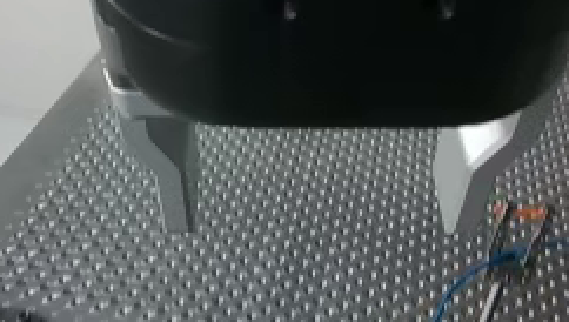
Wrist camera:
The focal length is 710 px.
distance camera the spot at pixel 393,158 ~0.751 metres
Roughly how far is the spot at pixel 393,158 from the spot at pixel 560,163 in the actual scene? ~0.176 metres
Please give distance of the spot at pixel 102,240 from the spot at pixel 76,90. ~0.257 metres
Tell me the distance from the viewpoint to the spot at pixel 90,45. ~1.753 metres
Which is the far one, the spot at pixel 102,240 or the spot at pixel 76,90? the spot at pixel 76,90
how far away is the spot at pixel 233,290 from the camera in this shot ~0.589 metres
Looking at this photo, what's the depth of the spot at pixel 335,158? ~0.744 metres
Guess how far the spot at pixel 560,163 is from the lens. ~0.761 metres
